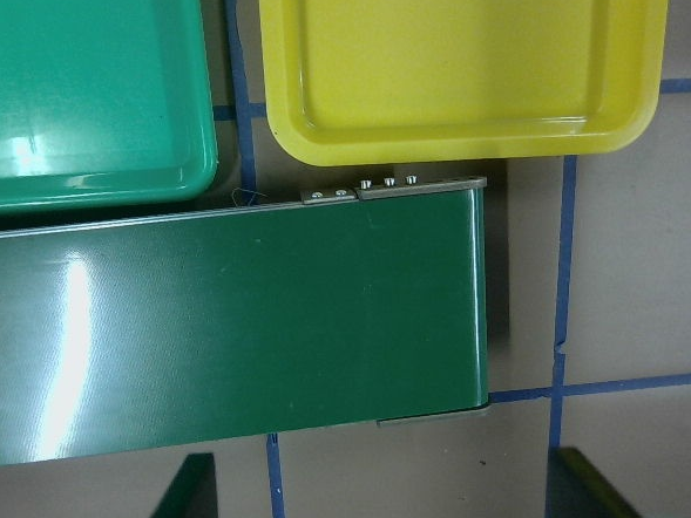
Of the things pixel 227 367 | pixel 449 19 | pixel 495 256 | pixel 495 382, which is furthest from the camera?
pixel 495 382

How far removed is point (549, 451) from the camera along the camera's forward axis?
0.467 m

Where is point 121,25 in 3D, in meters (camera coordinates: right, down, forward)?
(-0.147, -0.153, 0.357)

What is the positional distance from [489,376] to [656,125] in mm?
227

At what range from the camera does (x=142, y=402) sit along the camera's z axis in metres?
0.350

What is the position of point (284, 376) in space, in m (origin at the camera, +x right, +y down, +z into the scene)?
(-0.040, 0.077, 0.354)

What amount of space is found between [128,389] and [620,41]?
40.1 cm

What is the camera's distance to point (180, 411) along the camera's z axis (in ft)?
1.160

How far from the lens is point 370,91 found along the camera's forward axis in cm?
38.1

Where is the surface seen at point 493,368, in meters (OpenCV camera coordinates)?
(0.120, 0.089, 0.443)

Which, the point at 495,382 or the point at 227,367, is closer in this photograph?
the point at 227,367

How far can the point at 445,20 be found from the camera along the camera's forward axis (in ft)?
1.226

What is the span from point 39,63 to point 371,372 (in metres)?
0.299

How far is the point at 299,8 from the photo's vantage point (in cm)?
36.1

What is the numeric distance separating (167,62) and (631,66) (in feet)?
1.021

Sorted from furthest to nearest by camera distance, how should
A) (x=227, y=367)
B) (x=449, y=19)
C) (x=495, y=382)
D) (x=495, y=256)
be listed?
(x=495, y=382) > (x=495, y=256) > (x=449, y=19) > (x=227, y=367)

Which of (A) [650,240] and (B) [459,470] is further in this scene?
(B) [459,470]

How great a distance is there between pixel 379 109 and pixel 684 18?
226 millimetres

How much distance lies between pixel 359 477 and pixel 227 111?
0.311m

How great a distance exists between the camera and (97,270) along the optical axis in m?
0.329

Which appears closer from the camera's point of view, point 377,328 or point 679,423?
point 377,328

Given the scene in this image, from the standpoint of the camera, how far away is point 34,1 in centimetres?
34.9

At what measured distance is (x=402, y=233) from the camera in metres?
0.339
